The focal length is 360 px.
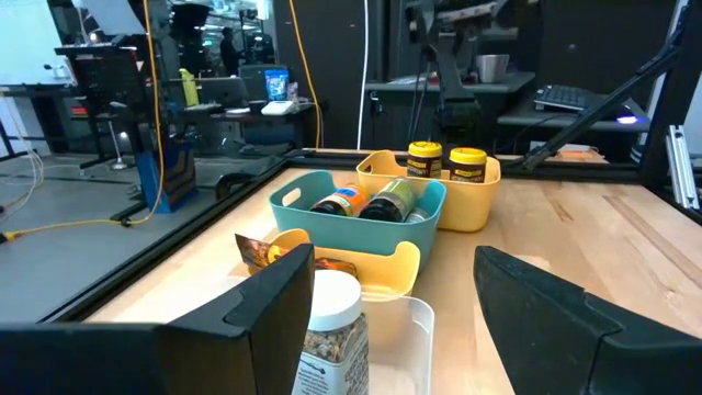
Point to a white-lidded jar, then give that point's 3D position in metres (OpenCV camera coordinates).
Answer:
(328,323), at (-0.014, 0.069, 0.200)

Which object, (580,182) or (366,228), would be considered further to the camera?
(580,182)

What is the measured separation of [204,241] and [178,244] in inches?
1.35

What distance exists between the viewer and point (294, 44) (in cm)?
250.1

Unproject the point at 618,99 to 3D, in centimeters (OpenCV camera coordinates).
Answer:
(47.3, -18.3, 63.0)

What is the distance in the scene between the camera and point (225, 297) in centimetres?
7.2

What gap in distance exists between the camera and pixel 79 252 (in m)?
2.19

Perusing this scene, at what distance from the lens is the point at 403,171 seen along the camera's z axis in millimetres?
634

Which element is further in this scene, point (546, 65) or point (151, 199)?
point (151, 199)

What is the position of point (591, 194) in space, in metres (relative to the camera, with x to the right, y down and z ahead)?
(0.426, -0.012, 0.631)

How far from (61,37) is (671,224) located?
170.13 inches

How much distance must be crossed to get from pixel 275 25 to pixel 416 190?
2.49 metres

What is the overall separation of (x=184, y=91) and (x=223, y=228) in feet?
7.27

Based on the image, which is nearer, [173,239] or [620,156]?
[173,239]

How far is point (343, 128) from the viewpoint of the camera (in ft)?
8.49

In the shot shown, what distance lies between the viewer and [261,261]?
12.95 inches

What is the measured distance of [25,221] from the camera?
2.66 m

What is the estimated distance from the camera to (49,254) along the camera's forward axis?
7.173ft
